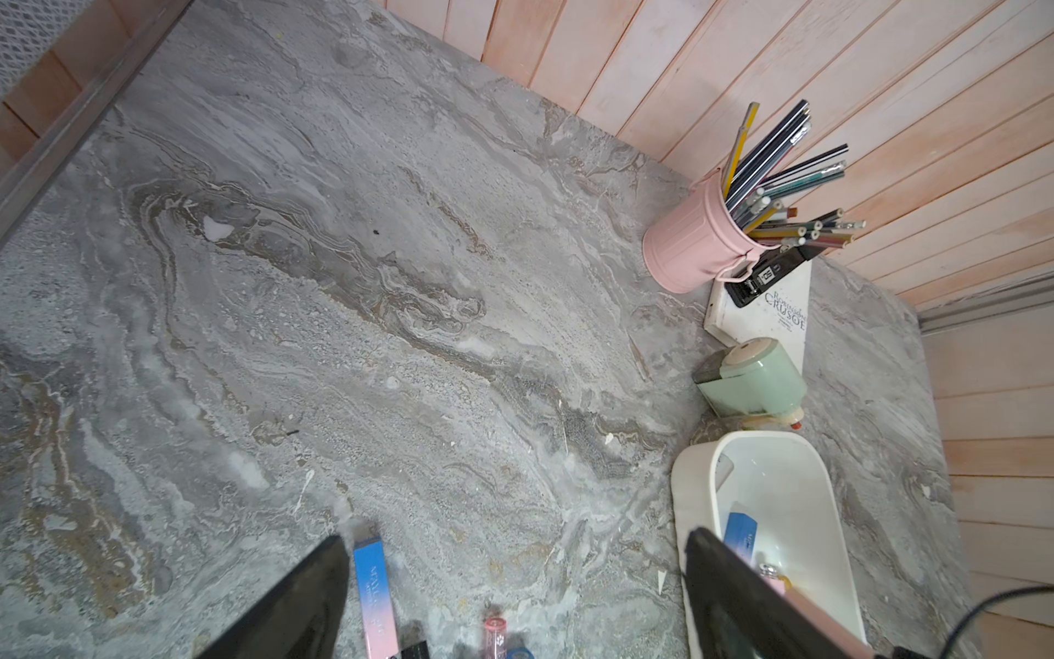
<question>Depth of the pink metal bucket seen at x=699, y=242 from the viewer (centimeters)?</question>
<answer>Depth: 38.1 centimetres.</answer>
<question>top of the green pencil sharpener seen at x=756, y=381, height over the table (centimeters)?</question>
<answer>It reaches 8.8 centimetres.</answer>
